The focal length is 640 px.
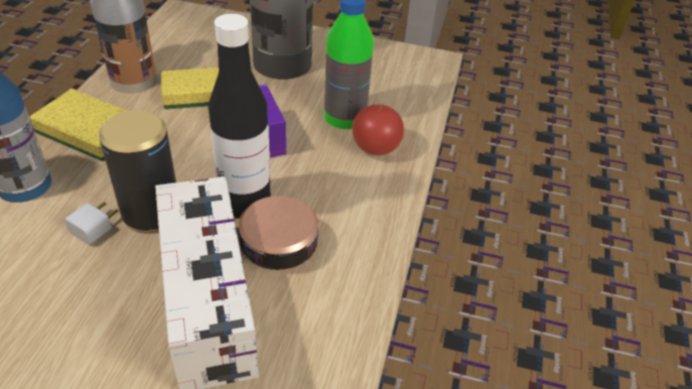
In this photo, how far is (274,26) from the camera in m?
0.878

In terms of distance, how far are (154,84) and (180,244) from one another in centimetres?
39.1

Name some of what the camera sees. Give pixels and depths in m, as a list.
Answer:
- bottle (122, 28): 0.824 m
- charger (89, 223): 0.681 m

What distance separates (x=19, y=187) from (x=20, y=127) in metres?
0.077

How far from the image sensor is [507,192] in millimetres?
2157

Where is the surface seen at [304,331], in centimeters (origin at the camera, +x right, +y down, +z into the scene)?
(-4.0, 13.4, 62.7)

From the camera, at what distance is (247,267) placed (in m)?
0.681

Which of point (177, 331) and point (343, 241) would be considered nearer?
point (177, 331)

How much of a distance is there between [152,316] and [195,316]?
11.2 centimetres

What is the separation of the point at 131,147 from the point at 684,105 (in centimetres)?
254.1

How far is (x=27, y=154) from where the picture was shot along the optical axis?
701 millimetres

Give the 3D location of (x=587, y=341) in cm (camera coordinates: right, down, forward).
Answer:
(66.2, 40.2, 174.4)

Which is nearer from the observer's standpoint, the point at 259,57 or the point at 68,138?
the point at 68,138

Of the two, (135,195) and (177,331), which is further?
(135,195)

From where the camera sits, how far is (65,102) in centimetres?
82.7

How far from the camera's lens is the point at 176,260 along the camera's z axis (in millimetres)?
582

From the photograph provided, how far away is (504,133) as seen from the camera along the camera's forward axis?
239.2cm

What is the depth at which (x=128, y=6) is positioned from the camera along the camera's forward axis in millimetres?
812
